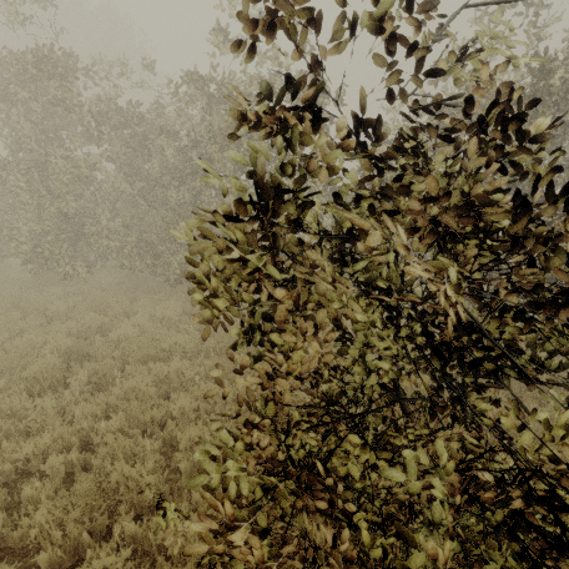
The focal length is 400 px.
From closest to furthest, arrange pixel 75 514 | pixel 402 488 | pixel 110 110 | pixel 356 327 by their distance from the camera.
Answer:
1. pixel 356 327
2. pixel 402 488
3. pixel 75 514
4. pixel 110 110

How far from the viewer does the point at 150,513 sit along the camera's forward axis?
4.67 meters

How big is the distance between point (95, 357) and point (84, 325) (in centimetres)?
155

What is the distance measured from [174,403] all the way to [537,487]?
616 cm

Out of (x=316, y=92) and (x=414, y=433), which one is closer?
(x=316, y=92)

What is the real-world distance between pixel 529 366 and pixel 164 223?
35.2 feet

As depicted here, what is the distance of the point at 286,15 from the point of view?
131cm

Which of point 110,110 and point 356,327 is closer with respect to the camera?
point 356,327

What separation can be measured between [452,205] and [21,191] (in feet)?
34.9

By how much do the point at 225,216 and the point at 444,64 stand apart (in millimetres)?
1586

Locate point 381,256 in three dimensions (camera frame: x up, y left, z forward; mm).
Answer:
(78, -273, 1146)

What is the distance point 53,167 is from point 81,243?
8.26ft

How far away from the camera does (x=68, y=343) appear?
7865 millimetres

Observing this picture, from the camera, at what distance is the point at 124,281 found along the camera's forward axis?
12.7 m

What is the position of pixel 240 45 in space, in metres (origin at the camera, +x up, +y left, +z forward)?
(0.78, 0.15, 1.33)

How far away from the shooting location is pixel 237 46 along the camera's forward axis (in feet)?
4.36

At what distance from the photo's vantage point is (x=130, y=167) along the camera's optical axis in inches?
458

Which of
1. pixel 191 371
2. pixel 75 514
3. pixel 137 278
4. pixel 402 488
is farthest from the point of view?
pixel 137 278

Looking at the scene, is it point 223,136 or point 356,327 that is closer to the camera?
point 356,327

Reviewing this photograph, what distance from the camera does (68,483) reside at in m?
5.13

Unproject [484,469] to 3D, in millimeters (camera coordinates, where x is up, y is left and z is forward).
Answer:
(-628, -674, 1345)

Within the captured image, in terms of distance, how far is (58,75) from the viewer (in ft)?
29.1

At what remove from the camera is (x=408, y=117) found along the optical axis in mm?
1748
